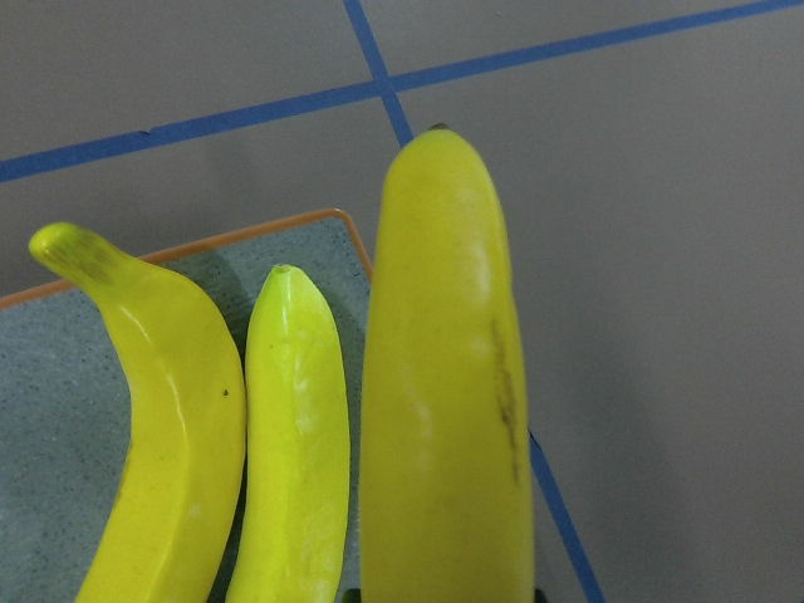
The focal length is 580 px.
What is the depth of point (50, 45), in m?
0.287
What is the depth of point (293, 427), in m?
0.208
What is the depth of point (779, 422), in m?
0.397
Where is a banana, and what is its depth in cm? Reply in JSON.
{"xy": [445, 495], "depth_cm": 12.2}
